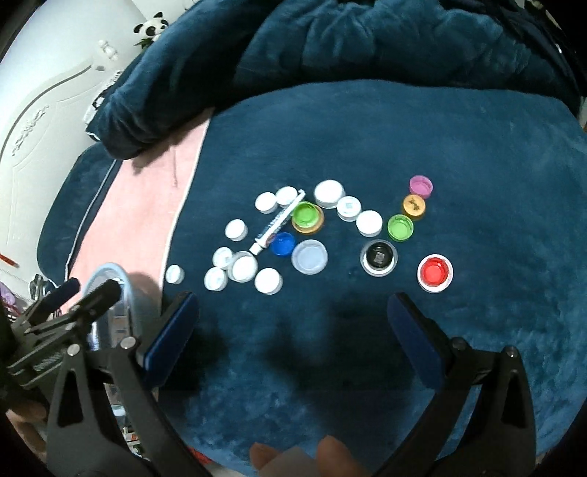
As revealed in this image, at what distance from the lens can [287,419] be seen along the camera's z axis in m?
0.19

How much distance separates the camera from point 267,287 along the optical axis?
257 mm

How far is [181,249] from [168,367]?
1.038ft

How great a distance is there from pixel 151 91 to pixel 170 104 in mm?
65

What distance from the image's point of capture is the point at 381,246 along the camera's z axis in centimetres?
23.5

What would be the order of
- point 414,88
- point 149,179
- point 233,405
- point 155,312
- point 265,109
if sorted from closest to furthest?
1. point 233,405
2. point 155,312
3. point 414,88
4. point 265,109
5. point 149,179

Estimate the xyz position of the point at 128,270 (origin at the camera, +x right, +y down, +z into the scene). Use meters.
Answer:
(-0.336, 0.076, 0.377)

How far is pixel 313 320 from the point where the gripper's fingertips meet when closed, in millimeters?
122

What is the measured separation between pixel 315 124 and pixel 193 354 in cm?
41.9

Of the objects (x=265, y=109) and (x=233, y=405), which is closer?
(x=233, y=405)

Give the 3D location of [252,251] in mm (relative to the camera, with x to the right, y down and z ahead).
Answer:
(-50, 24, 295)

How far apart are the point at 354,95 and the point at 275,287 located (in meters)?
0.38

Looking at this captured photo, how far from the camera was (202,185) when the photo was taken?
41.0 centimetres

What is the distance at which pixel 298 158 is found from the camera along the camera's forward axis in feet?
1.14

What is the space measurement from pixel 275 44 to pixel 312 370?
576 millimetres

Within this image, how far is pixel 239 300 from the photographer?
0.902 ft

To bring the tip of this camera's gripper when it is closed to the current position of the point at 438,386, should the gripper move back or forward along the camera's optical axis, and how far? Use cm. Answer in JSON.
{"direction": "back", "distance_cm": 7.9}

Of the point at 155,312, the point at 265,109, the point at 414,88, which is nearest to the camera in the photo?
the point at 155,312

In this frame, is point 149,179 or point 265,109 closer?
point 265,109

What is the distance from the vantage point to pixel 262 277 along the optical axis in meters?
0.27

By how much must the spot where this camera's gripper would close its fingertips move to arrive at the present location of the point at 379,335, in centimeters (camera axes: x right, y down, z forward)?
(9.0, 6.8, 7.2)

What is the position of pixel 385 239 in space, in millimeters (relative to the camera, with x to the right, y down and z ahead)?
(110, 6, 244)

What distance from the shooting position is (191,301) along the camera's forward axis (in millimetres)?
97

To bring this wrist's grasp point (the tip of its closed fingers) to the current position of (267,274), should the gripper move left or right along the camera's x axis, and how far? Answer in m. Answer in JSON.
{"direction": "left", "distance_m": 0.028}

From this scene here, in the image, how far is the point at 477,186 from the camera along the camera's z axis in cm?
21.9

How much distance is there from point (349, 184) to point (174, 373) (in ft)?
1.23

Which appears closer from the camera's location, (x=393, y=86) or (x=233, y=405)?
(x=233, y=405)
